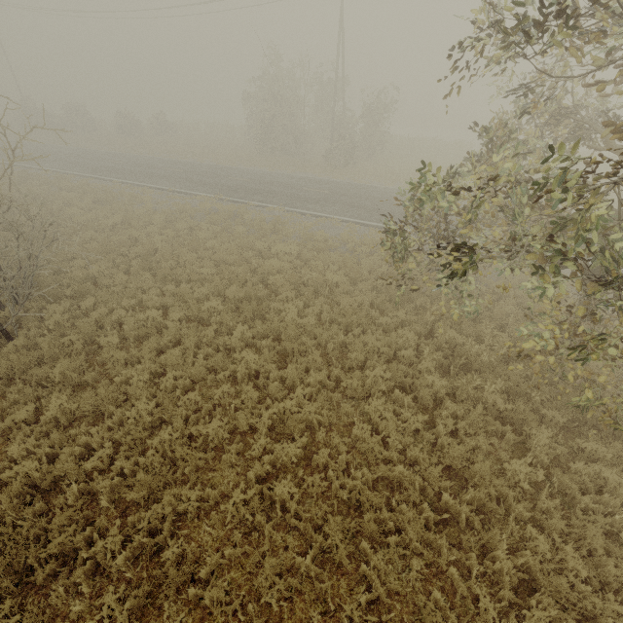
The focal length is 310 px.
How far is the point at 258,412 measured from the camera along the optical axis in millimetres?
6809

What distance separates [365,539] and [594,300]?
4770mm

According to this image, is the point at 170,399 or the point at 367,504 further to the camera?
the point at 170,399

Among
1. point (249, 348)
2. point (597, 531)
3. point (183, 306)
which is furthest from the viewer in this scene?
point (183, 306)

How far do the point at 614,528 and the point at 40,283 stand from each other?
15.6 m

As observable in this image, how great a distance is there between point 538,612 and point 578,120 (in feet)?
33.5

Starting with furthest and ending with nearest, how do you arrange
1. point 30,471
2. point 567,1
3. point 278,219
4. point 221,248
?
point 278,219 > point 221,248 > point 30,471 > point 567,1

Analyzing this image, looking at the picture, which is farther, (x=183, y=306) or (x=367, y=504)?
(x=183, y=306)

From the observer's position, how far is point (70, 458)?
5.74 meters

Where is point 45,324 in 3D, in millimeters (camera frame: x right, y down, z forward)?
(-7699, 380, 9008)

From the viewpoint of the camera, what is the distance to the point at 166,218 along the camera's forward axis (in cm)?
1542

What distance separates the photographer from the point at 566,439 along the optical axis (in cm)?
668

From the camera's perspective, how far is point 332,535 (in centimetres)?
504

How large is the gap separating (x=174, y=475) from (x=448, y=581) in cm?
480

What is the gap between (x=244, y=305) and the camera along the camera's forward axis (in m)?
9.37

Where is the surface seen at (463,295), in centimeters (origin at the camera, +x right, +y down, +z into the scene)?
(352, -37, 721)

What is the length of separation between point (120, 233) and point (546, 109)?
15.6 m

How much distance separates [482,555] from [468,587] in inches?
21.7

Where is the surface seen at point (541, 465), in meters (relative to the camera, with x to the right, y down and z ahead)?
(4.58, 3.07, 6.19)

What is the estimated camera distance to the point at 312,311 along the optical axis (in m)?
9.98

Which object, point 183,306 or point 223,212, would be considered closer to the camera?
point 183,306

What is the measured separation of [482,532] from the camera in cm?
502

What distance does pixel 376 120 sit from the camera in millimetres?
25812
